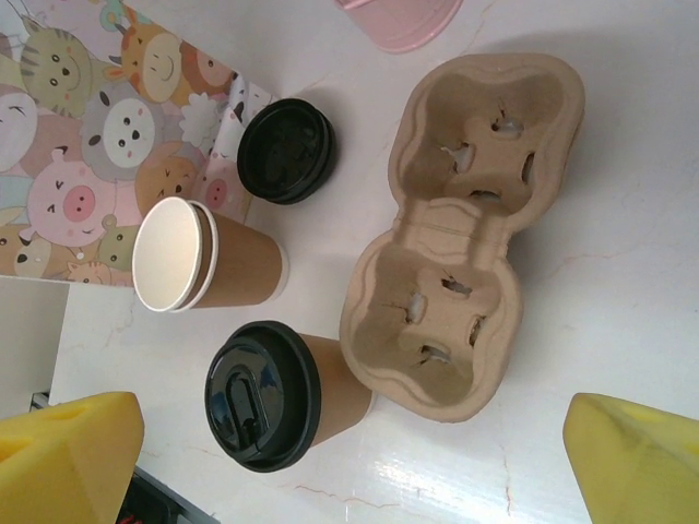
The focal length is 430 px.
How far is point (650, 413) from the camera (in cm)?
8.0
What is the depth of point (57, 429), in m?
0.07
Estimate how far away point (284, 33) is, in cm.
44.0
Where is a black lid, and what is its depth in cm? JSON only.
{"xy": [263, 381], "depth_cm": 24.2}
